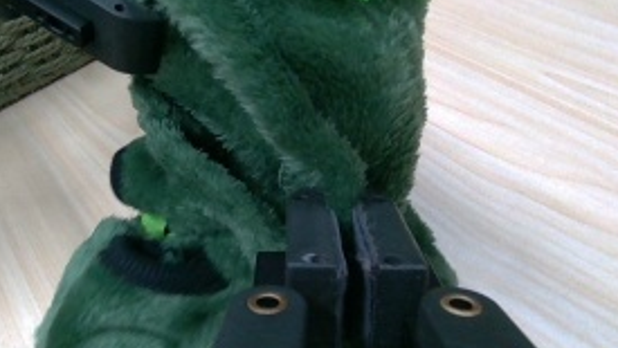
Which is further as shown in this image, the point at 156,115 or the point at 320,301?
the point at 156,115

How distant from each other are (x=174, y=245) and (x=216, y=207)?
0.116 ft

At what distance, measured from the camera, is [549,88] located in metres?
0.27

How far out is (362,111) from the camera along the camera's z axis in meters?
0.11

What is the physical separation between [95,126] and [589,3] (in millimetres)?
314

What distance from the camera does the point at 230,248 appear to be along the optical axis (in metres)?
0.13

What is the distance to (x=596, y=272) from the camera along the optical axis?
196mm

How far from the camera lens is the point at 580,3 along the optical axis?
1.024 ft

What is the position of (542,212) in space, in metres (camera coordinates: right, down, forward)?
(0.102, 0.017, 0.217)

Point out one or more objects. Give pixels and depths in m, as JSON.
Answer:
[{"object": "dark ribbed cuff", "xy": [158, 261], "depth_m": 0.149}]

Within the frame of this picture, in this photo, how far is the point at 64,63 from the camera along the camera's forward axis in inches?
12.91

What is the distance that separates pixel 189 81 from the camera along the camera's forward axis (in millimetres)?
122

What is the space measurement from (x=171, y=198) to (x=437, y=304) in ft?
0.29

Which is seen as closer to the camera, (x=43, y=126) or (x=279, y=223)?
(x=279, y=223)

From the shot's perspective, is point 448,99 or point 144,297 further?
point 448,99

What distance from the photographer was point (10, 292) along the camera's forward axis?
0.733 feet

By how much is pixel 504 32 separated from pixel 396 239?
0.26m

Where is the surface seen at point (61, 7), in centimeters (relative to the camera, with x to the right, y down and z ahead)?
(-7.2, -4.8, 13.9)
